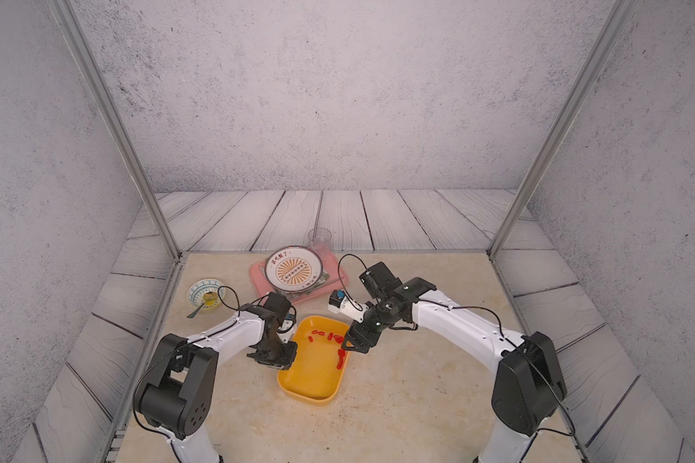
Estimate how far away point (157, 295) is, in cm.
116.8
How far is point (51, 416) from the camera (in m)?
0.685
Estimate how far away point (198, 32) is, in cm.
76.3
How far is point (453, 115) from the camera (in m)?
0.906
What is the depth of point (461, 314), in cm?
56.5
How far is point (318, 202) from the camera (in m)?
1.114
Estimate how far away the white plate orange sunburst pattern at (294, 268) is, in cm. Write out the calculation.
Physical size ≈ 20.2 cm
Opposite edges: (267, 262), (322, 274)
Size in the image = √((322 - 267)² + (274 - 262)²) = 56 px
Focal length ≈ 340 px
Depth = focal length × physical size / size in the image = 340 × 20.2 / 56 = 122.6 cm
